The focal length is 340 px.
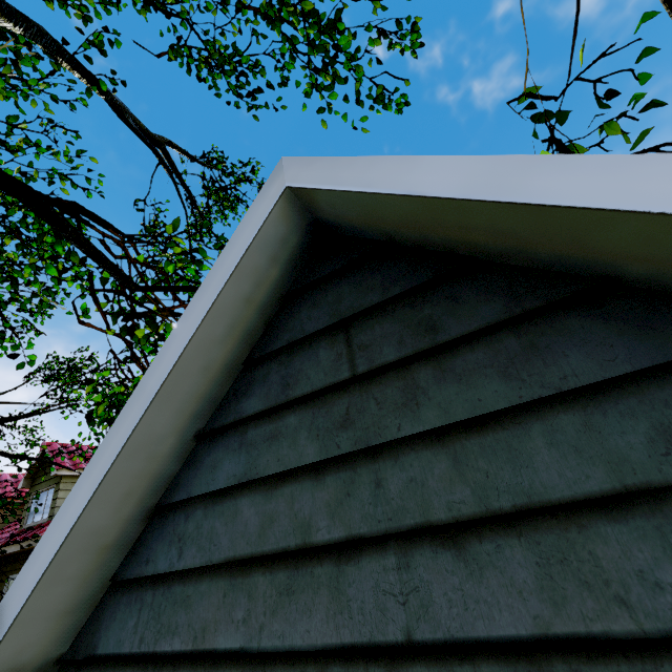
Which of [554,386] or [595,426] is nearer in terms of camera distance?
[595,426]

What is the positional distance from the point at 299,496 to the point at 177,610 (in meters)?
0.66

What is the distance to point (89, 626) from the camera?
4.71 feet

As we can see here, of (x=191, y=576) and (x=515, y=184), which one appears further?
(x=191, y=576)

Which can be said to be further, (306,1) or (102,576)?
(306,1)

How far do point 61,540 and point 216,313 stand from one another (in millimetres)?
1020

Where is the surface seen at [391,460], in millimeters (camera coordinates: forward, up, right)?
(1058, -392, 174)

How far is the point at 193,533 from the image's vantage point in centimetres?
133

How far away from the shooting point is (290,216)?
1426 millimetres

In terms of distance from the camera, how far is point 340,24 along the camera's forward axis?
193 inches

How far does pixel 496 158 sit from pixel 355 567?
123 cm

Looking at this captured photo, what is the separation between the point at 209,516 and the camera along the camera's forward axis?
133 cm

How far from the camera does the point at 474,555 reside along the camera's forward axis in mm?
863

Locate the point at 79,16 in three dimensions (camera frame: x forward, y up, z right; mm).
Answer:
(5992, 5702, -4578)

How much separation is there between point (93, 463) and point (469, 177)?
1.67 meters

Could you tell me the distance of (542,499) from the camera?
0.83 m

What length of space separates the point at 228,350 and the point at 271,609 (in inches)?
36.8

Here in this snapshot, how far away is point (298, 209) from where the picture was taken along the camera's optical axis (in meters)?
1.44

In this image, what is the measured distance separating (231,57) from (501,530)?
27.5 feet

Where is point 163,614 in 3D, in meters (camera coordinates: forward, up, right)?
(1.27, -1.05, -0.65)

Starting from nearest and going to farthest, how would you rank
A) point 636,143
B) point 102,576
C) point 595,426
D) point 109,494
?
point 595,426 → point 109,494 → point 102,576 → point 636,143

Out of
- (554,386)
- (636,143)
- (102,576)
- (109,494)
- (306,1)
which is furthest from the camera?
(306,1)

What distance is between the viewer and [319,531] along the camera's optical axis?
1078mm
